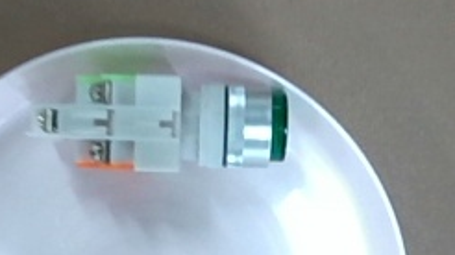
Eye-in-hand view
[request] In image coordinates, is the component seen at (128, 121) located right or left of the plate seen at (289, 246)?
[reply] left
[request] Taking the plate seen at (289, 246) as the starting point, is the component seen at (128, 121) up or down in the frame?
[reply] up
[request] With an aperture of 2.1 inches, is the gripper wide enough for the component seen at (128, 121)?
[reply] yes
